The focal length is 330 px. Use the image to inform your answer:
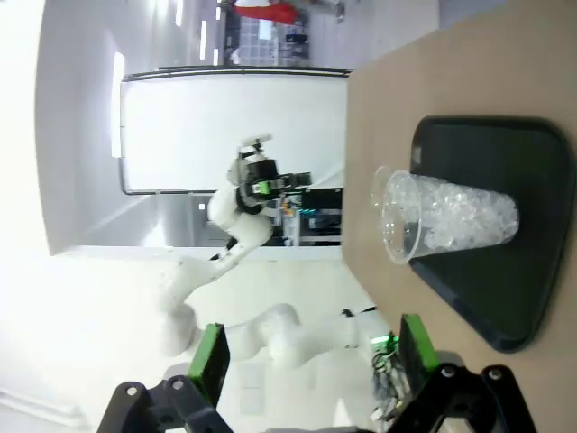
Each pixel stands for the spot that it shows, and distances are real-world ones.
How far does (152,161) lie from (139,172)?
0.468ft

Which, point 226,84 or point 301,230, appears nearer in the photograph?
point 226,84

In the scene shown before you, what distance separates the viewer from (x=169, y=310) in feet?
2.615

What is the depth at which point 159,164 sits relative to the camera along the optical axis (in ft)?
7.384

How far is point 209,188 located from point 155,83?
0.932m

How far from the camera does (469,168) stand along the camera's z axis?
390 mm

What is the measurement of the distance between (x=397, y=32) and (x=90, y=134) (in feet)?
8.708

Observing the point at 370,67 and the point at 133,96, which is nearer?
the point at 370,67

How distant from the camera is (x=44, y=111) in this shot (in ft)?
5.295

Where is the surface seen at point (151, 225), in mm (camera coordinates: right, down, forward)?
(-1808, -10, 4003)

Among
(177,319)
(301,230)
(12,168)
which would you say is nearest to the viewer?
(177,319)

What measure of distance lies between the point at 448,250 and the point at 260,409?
2416 mm

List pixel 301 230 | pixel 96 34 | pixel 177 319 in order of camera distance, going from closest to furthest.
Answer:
pixel 177 319 < pixel 96 34 < pixel 301 230

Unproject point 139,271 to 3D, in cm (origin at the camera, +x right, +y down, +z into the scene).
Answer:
(-91.1, 27.1, 181.1)

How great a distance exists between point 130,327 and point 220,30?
6492mm

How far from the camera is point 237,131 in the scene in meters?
2.246

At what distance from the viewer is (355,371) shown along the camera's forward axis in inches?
87.61

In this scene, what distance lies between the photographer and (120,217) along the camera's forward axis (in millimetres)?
2996

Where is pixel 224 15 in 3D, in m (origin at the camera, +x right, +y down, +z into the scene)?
(-1.416, -4.683, 6.003)

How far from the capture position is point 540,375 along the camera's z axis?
0.243 meters

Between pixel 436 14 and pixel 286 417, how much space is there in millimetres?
3099

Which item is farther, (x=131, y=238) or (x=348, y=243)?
(x=131, y=238)

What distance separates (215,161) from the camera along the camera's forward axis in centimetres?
227.7
